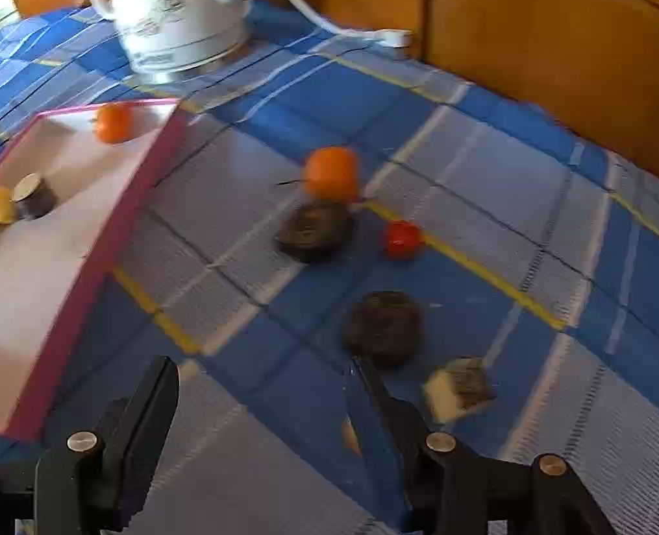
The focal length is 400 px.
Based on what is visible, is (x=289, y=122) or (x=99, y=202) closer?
(x=99, y=202)

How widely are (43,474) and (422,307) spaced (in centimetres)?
21.3

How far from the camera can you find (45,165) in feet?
1.012

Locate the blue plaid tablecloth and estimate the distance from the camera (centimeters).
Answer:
(560, 220), 27.2 centimeters

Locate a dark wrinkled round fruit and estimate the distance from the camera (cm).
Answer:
(312, 230), 23.3 cm

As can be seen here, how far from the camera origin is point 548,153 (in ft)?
1.022

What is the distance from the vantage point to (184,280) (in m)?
0.240

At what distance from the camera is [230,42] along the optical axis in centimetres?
38.2

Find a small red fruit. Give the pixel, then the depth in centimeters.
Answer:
[402, 239], 24.1 centimeters

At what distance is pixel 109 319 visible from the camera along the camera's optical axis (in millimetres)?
221

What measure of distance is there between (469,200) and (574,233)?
9.1 centimetres

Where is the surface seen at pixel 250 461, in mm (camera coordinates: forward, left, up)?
(183, 37, -99)

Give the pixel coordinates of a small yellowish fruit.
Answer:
[351, 438]

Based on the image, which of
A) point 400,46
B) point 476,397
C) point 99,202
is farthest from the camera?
point 400,46

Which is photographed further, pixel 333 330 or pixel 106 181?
pixel 106 181

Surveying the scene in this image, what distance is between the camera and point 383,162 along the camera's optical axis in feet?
0.990

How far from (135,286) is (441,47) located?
1.303ft

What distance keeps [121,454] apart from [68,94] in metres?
0.490

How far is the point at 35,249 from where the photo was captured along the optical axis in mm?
249

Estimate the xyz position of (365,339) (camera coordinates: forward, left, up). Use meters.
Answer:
(0.204, -0.019, -0.037)

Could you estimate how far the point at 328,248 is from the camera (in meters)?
0.229
